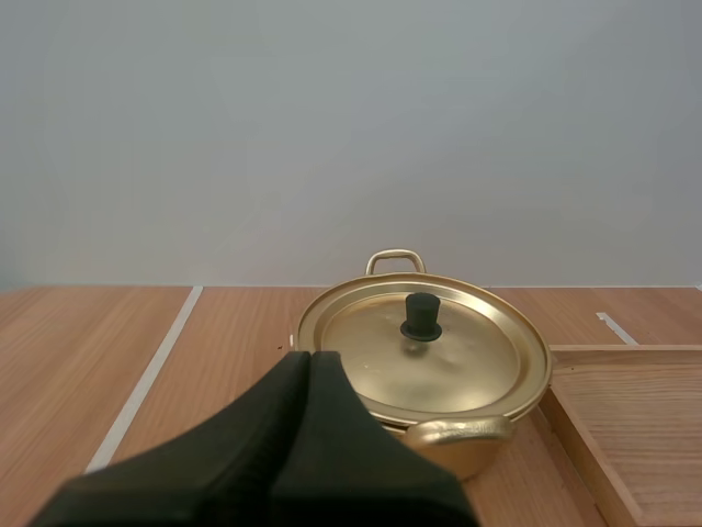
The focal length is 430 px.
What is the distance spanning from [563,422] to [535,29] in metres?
0.34

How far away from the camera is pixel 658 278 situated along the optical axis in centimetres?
51.9

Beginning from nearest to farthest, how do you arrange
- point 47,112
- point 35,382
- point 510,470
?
point 510,470
point 35,382
point 47,112

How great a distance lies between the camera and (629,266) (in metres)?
0.51

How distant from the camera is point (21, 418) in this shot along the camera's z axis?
30.2cm

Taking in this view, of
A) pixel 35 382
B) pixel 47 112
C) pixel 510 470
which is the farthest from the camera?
pixel 47 112

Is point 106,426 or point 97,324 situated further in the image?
point 97,324

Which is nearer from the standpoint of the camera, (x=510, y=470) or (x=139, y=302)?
(x=510, y=470)

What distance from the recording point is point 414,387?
24.4 centimetres

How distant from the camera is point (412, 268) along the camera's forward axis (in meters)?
0.50

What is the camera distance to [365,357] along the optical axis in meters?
0.27

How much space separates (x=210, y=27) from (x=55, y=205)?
0.811 ft

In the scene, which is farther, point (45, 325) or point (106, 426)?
point (45, 325)

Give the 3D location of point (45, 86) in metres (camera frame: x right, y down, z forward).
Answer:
(-0.288, -0.162, 0.388)

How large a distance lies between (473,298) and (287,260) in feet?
0.74

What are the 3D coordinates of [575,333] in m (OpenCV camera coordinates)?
(0.219, 0.072, 0.429)

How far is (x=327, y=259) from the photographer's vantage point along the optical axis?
1.593ft

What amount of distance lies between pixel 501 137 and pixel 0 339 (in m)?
0.51

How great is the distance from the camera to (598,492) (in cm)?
25.6

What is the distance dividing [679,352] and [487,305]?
0.622 ft

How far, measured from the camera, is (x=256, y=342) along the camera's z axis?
0.40 m

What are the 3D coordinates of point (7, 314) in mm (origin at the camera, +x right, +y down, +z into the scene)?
(-355, 53, 426)

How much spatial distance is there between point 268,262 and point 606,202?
0.38 metres
